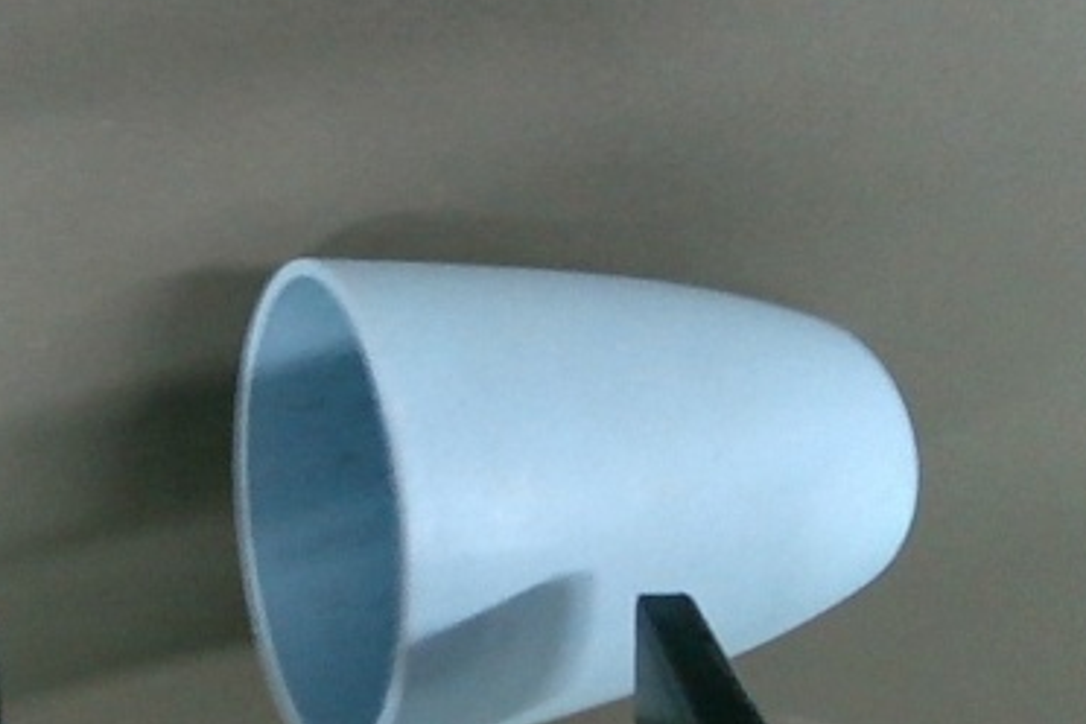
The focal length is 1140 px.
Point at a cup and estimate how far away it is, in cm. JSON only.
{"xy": [483, 453], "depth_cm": 14.8}
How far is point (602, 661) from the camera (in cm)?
16.3
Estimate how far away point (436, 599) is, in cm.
14.5
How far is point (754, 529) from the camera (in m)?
0.169
